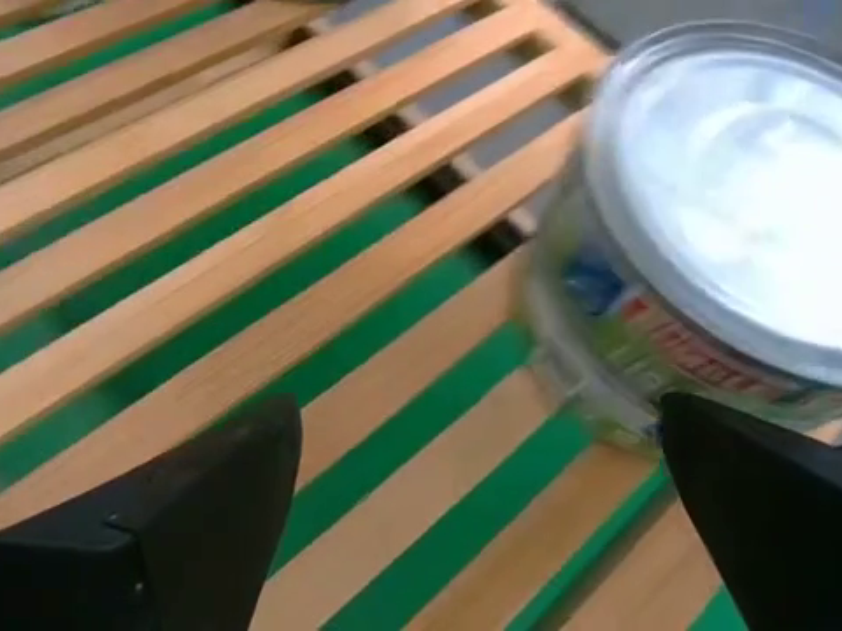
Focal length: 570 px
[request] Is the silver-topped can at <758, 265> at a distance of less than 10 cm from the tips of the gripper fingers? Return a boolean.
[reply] True
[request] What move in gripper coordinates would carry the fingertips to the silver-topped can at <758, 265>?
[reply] 5.6 cm right, 2.5 cm up, 1.6 cm forward
